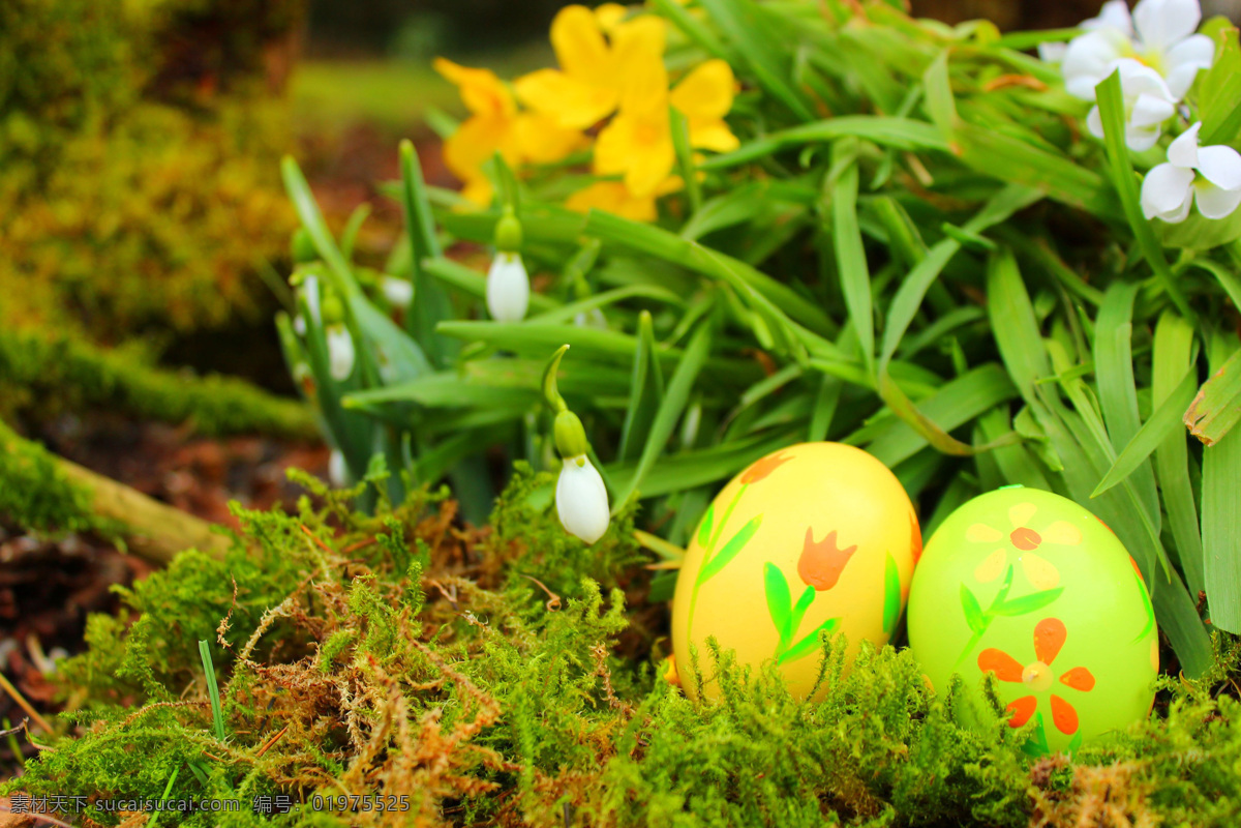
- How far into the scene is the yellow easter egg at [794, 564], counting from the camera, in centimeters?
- 16.5 centimeters
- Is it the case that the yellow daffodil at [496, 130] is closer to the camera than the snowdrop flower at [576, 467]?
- Nope
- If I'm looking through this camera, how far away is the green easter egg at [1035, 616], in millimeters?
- 152 millimeters
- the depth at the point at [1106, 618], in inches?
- 6.0 inches
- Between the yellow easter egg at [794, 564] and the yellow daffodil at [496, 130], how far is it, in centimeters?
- 17.4 centimeters
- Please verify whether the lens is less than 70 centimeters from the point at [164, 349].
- Yep
